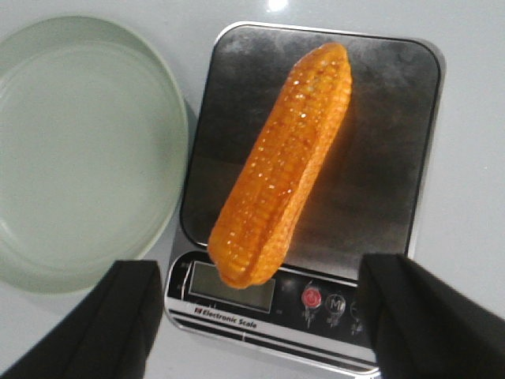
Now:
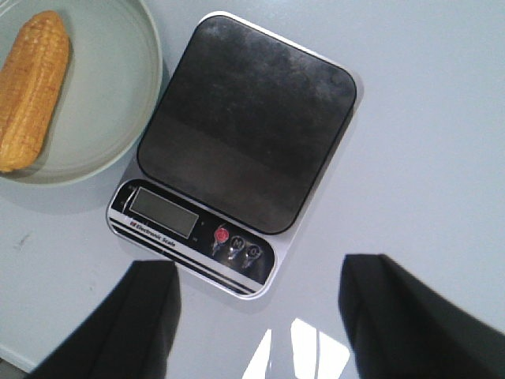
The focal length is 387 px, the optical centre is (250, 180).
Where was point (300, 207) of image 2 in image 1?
[409, 236]
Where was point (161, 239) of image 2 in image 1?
[237, 322]
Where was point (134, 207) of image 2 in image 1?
[194, 288]
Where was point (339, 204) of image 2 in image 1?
[455, 216]
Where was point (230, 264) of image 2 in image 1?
[335, 335]
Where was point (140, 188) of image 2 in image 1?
[195, 262]
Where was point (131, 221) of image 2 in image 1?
[195, 307]
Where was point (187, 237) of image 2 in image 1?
[268, 311]
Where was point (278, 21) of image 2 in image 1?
[306, 14]
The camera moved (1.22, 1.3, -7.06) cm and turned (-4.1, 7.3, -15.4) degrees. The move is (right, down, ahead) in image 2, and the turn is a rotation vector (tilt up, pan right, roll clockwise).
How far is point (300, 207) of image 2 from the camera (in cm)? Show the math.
In image 1: (409, 236)
Lens distortion: small
Without the rotation = (409, 236) rotated by (4.1, -7.3, 15.4) degrees = (337, 238)
Parallax in x = 337 - 300 = 37 px
Pixels from centre = 337 - 250 = 87 px
Depth = (focal length · move right - pixels from centre · move ahead) / parallax = (387 · 1.22 - 87 · (-7.06)) / 37 = (472.14 - (-614.22)) / 37 = 1086.36 / 37 = 29.4 cm
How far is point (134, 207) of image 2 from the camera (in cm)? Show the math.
In image 1: (194, 288)
Lens distortion: small
Without the rotation = (194, 288) rotated by (4.1, -7.3, 15.4) degrees = (121, 236)
Parallax in y = 236 - 207 = 29 px
Pixels from centre = 236 - 180 = 56 px
Depth = (focal length · move down - pixels from centre · move ahead) / parallax = (387 · 1.3 - 56 · (-7.06)) / 29 = (503.1 - (-395.36)) / 29 = 898.46 / 29 = 31.0 cm
